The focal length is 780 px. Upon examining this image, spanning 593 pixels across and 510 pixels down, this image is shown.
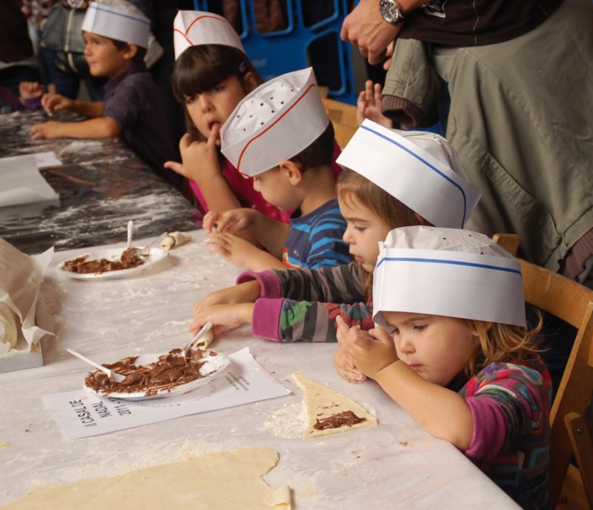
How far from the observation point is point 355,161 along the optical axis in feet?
5.27

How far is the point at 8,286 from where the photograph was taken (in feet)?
5.09

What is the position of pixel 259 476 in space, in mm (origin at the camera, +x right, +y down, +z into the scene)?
(-47, 283, 997)

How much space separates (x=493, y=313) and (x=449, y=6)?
34.0 inches

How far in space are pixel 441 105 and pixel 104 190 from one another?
4.28 ft

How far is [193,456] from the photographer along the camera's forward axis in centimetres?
106

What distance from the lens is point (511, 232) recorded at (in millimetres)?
1873

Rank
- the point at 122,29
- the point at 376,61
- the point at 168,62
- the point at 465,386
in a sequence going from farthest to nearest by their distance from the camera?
the point at 168,62
the point at 122,29
the point at 376,61
the point at 465,386

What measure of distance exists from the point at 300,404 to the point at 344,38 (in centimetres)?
114

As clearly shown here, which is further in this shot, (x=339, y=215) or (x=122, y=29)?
(x=122, y=29)

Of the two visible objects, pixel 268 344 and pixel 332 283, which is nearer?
pixel 268 344

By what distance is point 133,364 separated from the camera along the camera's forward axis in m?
1.35

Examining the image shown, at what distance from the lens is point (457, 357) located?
1.26 metres

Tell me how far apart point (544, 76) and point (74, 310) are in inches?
45.9

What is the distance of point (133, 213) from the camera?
244cm

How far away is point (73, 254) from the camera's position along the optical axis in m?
2.08

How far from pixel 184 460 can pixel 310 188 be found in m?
1.16

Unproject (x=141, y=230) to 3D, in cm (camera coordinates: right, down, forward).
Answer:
(-44, -7, 224)

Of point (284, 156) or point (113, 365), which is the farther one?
point (284, 156)

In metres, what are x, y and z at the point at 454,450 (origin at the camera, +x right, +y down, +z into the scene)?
(0.21, 0.26, 1.04)

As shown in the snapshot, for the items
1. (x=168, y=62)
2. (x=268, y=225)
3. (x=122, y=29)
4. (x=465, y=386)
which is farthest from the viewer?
(x=168, y=62)

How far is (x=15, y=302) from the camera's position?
1.55 metres

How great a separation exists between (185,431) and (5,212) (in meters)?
1.64
